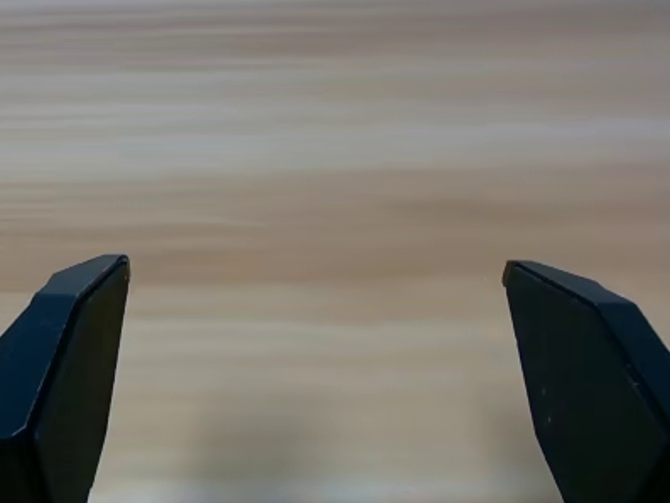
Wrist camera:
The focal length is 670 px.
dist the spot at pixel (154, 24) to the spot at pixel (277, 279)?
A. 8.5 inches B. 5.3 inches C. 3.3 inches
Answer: A
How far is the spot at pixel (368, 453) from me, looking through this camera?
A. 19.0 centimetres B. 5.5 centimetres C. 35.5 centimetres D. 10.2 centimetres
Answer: A
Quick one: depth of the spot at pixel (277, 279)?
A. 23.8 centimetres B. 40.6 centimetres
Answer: A
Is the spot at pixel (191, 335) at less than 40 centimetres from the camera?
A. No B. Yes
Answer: B
